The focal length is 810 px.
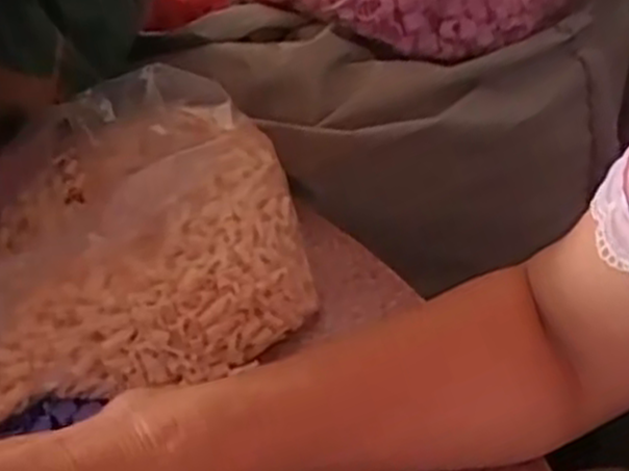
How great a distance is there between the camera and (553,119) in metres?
0.667

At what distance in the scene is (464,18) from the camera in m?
0.625

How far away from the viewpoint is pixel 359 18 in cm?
60.8

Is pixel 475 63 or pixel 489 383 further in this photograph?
pixel 475 63

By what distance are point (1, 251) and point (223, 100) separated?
0.552 feet

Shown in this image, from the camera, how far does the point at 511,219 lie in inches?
27.92

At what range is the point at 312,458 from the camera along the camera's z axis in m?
0.328

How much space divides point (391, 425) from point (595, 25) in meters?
0.465

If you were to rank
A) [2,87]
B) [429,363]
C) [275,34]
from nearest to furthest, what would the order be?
[429,363] → [2,87] → [275,34]

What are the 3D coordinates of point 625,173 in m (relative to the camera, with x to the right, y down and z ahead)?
(0.128, -0.026, 0.335)

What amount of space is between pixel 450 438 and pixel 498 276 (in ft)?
0.280

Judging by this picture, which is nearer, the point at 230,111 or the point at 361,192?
the point at 230,111

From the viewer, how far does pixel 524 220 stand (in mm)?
719

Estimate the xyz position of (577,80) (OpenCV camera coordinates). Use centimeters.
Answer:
(22.1, -13.0, 67.5)

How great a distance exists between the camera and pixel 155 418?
299 millimetres

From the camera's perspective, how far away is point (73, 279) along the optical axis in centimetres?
46.2

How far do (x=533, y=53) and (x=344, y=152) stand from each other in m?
0.185

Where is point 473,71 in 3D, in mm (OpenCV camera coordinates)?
(124, -128, 627)

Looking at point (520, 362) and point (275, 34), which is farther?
point (275, 34)

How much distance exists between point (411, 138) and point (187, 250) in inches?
8.52

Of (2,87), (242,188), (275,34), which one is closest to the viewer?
(242,188)

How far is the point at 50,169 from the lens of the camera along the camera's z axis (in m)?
0.533

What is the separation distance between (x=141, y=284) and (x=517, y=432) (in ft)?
0.709
